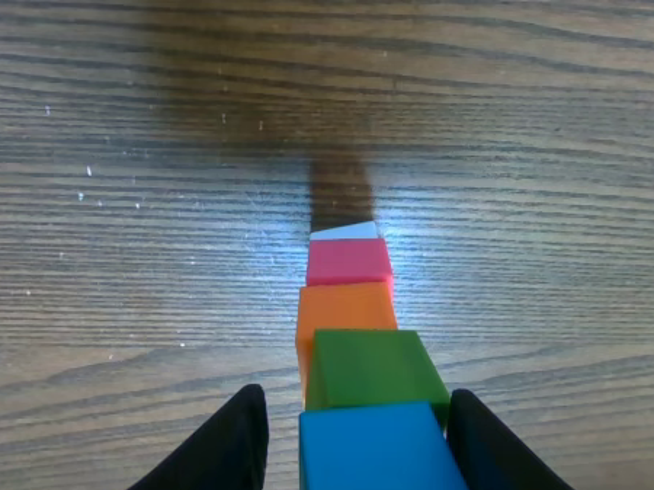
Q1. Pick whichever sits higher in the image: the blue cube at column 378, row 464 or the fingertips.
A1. The fingertips are higher in the image.

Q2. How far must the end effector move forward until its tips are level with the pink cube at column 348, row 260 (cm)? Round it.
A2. Something like 6 cm.

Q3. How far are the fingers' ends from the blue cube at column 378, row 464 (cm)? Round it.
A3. It's 2 cm.

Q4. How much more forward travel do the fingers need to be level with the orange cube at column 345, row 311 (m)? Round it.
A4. Looks like 0.03 m.

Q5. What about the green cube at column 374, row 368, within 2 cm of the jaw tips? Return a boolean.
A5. true

